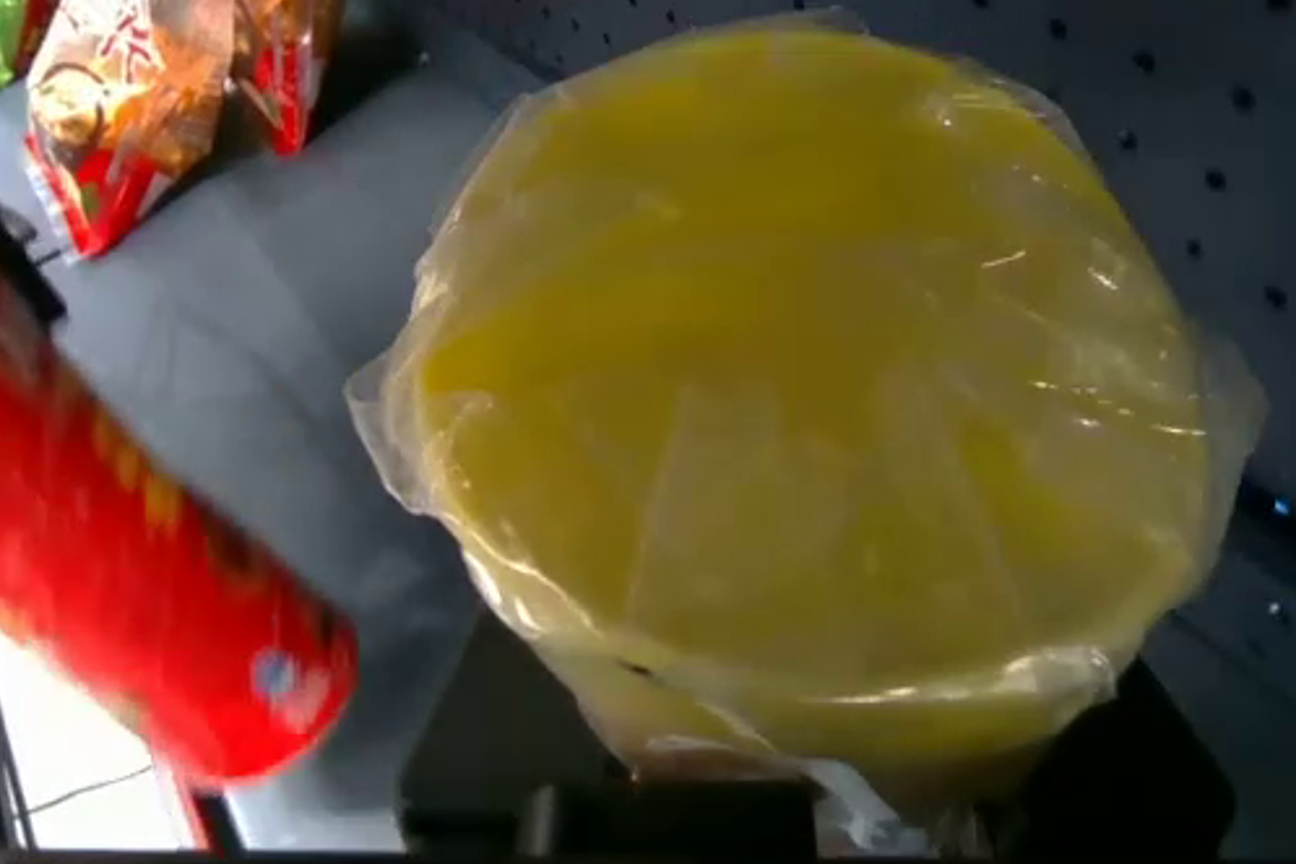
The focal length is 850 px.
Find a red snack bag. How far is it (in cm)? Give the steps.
Pixel: (290, 29)
Opposite edges: (236, 45), (332, 50)
Apparent span = √((332 − 236)² + (50 − 45)²) = 96 px
True span ≈ 5.8 cm
Distance from the camera = focal length × true span / apparent span = 850 × 5.8 / 96 = 51.4 cm
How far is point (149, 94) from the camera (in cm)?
51.0
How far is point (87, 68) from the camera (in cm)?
50.0
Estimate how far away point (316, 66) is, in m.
0.555
